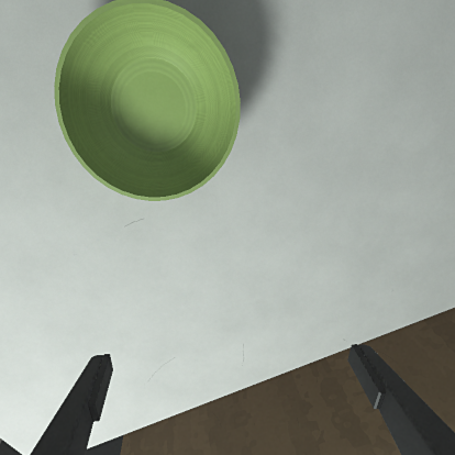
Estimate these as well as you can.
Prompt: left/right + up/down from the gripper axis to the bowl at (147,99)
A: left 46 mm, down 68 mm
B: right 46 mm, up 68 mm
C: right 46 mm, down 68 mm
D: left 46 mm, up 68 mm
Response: D

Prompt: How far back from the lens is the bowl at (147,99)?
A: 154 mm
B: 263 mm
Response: B

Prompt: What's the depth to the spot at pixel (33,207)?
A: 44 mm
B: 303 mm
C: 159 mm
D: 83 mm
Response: B

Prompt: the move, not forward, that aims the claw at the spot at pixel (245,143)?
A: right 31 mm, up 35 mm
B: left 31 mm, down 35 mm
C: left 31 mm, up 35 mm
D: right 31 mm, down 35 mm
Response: A

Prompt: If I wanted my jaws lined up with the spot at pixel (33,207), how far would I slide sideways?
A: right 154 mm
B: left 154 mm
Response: B

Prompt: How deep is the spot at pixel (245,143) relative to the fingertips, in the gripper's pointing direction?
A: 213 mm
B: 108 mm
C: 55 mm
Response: A

